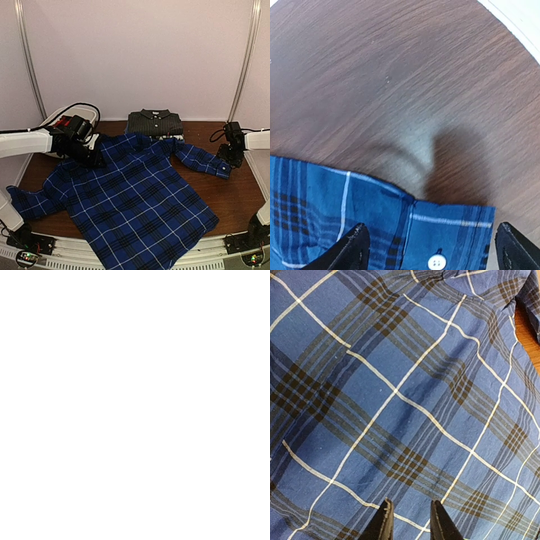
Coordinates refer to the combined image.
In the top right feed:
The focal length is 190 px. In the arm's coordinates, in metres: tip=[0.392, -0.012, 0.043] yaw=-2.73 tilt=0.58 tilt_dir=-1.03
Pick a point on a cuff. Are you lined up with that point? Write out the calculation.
Cuff: pixel (449, 234)
Going straight down, the gripper lands at: (436, 223)
Offset right in the image ≈ 0.008 m
Offset up in the image ≈ -0.008 m
Image right, in the arm's axes = (cos(yaw), sin(yaw)) = (cos(-2.73), sin(-2.73)) = (-0.916, -0.400)
Image up, in the arm's axes = (-sin(yaw), cos(yaw)) = (0.400, -0.916)
Move = offset right × image right + offset up × image up = 0.008 × (-0.916, -0.400) + (-0.008) × (0.400, -0.916) = (-0.011, 0.004) m
Target = tip + move = (0.392, -0.012) + (-0.011, 0.004) = (0.381, -0.008) m
Length of the move = √((-0.011)² + 0.004²) = 0.012 m
Lined up (within 0.02 m)? 0.012 < 0.02, so yes
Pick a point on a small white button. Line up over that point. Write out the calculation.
Small white button: pixel (437, 262)
Going straight down, the gripper lands at: (436, 223)
Offset right in the image ≈ 0.000 m
Offset up in the image ≈ -0.030 m
Image right, in the arm's axes = (cos(yaw), sin(yaw)) = (cos(-2.73), sin(-2.73)) = (-0.916, -0.400)
Image up, in the arm's axes = (-sin(yaw), cos(yaw)) = (0.400, -0.916)
Move = offset right × image right + offset up × image up = 0.000 × (-0.916, -0.400) + (-0.030) × (0.400, -0.916) = (-0.012, 0.027) m
Target = tip + move = (0.392, -0.012) + (-0.012, 0.027) = (0.380, 0.015) m
Length of the move = √((-0.012)² + 0.027²) = 0.030 m
Lined up before moving (within 0.02 m)? 0.030 ≥ 0.02, so no
